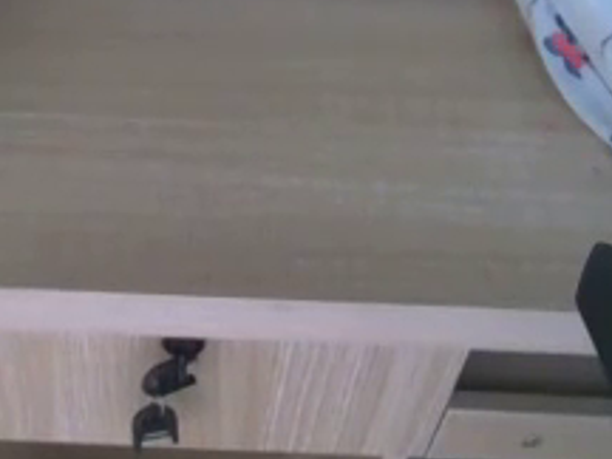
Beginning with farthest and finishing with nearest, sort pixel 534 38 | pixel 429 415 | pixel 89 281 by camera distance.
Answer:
pixel 534 38
pixel 429 415
pixel 89 281

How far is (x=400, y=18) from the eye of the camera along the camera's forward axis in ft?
1.929

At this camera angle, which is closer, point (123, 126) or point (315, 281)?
point (315, 281)

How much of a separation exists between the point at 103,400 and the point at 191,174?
0.407 ft

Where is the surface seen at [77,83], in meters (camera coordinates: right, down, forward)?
(-0.124, -0.078, 0.502)

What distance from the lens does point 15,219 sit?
1.382 ft

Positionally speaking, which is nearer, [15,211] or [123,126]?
[15,211]

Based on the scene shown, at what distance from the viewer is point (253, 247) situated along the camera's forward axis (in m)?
0.431

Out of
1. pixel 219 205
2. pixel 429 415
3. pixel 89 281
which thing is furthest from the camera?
pixel 429 415

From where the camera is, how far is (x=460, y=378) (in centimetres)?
50.3

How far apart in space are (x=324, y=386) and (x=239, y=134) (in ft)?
0.445

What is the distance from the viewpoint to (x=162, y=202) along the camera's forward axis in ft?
1.455

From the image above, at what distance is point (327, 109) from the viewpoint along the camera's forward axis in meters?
0.515

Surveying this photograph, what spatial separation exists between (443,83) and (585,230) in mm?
121

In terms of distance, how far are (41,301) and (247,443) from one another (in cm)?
16.5

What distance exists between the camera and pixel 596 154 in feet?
1.706

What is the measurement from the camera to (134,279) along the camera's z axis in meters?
0.405

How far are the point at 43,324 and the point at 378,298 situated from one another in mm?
148

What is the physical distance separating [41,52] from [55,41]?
0.014 m

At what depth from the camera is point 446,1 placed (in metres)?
0.610

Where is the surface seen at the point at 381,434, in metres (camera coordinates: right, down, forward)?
(0.039, 0.112, 0.510)

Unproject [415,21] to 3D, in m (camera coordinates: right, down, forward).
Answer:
(0.060, -0.120, 0.587)
